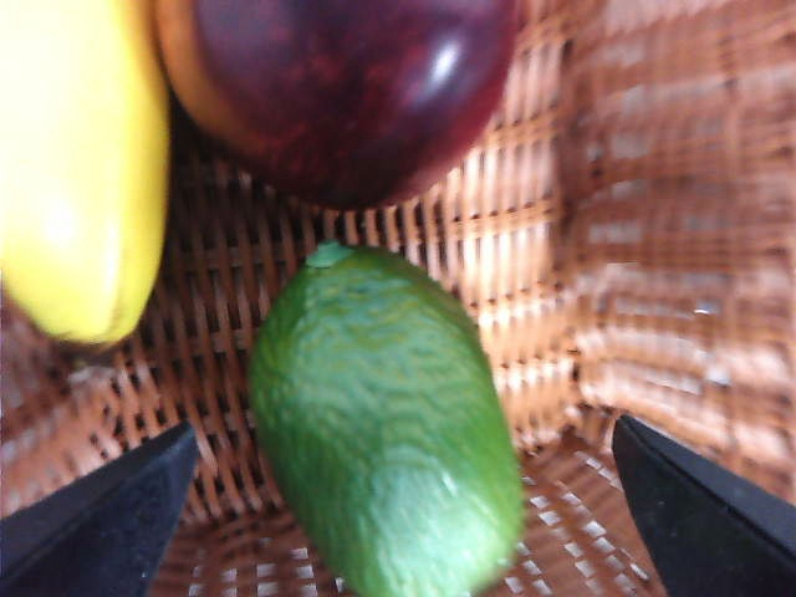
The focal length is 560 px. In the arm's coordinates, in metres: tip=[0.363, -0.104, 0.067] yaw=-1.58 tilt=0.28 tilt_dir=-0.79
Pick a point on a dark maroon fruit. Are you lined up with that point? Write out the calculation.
Dark maroon fruit: at (342, 87)
Where the gripper would land: (411, 434)
Error right in the picture ≈ -0.015 m
Error up in the picture ≈ 0.069 m
Picture right, in the arm's axes = (cos(yaw), sin(yaw)) = (cos(-1.58), sin(-1.58)) = (-0.009, -1.000)
Picture up, in the arm's axes = (-sin(yaw), cos(yaw)) = (1.000, -0.009)
Move = error right × picture right + error up × picture up = -0.015 × (-0.009, -1.000) + 0.069 × (1.000, -0.009) = (0.069, 0.014) m
Target = tip + move = (0.363, -0.104) + (0.069, 0.014) = (0.432, -0.090) m
Length of the move = √(0.069² + 0.014²) = 0.070 m
Lined up (within 0.02 m)? 0.070 ≥ 0.02, so no
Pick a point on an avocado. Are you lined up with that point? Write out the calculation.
Avocado: at (387, 429)
Where the gripper would land: (411, 434)
Error right in the picture ≈ -0.008 m
Error up in the picture ≈ 0.010 m
Picture right, in the arm's axes = (cos(yaw), sin(yaw)) = (cos(-1.58), sin(-1.58)) = (-0.009, -1.000)
Picture up, in the arm's axes = (-sin(yaw), cos(yaw)) = (1.000, -0.009)
Move = error right × picture right + error up × picture up = -0.008 × (-0.009, -1.000) + 0.010 × (1.000, -0.009) = (0.010, 0.008) m
Target = tip + move = (0.363, -0.104) + (0.010, 0.008) = (0.373, -0.096) m
Length of the move = √(0.010² + 0.008²) = 0.013 m
Lined up (within 0.02 m)? 0.013 < 0.02, so yes
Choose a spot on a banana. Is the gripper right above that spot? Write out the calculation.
Banana: at (81, 163)
Where the gripper would land: (411, 434)
Error right in the picture ≈ -0.061 m
Error up in the picture ≈ 0.057 m
Picture right, in the arm's axes = (cos(yaw), sin(yaw)) = (cos(-1.58), sin(-1.58)) = (-0.009, -1.000)
Picture up, in the arm's axes = (-sin(yaw), cos(yaw)) = (1.000, -0.009)
Move = error right × picture right + error up × picture up = -0.061 × (-0.009, -1.000) + 0.057 × (1.000, -0.009) = (0.058, 0.060) m
Target = tip + move = (0.363, -0.104) + (0.058, 0.060) = (0.421, -0.044) m
Length of the move = √(0.058² + 0.060²) = 0.083 m
Lined up (within 0.02 m)? 0.083 ≥ 0.02, so no
